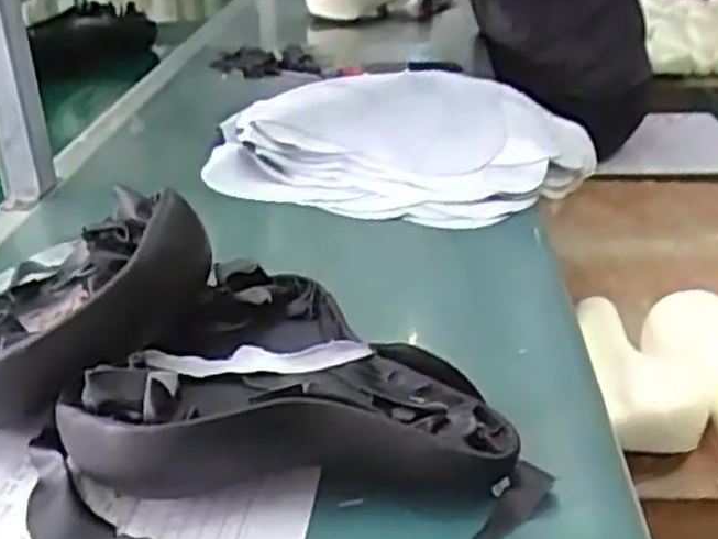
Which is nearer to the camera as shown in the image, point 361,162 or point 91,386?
point 91,386

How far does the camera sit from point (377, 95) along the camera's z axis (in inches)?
41.25

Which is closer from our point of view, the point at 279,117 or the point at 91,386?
the point at 91,386

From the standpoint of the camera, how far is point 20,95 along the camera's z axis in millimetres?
844

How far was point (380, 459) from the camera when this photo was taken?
48.1cm

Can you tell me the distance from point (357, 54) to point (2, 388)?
128.7cm

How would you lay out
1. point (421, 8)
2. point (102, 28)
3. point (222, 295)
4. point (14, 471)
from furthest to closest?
point (421, 8) → point (102, 28) → point (222, 295) → point (14, 471)

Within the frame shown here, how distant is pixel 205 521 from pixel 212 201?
1.623 feet

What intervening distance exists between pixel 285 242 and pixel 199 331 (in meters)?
0.350

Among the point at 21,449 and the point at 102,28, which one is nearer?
the point at 21,449

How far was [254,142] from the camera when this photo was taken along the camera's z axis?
0.973 m

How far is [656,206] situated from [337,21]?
0.711 m

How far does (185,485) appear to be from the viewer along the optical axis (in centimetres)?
46.7

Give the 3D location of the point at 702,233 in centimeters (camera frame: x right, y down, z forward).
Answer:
(53.2, -5.6, 133.6)

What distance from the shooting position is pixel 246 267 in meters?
0.561

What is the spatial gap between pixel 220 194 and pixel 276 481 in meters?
0.482

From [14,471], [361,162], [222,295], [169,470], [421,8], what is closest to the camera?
[169,470]

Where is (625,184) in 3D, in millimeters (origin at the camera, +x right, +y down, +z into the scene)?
(477, -153, 1550)

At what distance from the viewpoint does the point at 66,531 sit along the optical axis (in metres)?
0.457

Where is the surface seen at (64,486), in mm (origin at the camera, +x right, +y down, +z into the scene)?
(-162, 120, 488)

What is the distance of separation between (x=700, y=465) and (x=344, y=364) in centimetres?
47.8

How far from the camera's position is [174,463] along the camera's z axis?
454 mm

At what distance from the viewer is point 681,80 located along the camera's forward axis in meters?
2.395
